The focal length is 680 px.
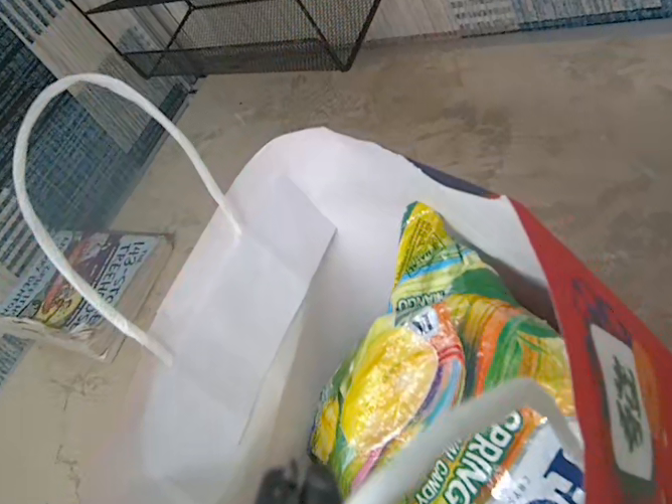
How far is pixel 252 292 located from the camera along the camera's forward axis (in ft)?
1.004

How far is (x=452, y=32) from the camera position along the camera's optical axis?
722 mm

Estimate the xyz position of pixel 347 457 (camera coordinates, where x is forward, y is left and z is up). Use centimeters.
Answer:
(28.8, -0.3, -7.3)

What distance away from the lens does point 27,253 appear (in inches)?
33.15

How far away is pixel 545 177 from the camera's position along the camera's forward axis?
1.813 ft

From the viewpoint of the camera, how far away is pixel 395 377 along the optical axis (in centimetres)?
28.3

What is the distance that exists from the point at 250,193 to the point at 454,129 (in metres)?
0.362

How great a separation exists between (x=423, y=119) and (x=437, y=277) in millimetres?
401

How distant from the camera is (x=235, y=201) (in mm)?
311

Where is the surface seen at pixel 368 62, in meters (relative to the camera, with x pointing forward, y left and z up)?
(0.752, -0.036, 0.203)

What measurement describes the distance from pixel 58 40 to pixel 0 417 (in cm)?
42.7

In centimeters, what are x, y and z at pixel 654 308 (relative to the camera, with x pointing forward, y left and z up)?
(46.0, -20.2, -3.0)

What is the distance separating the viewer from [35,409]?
71.0 centimetres

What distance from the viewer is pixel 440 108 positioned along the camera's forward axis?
65.7cm

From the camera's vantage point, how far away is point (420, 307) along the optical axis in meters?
0.284
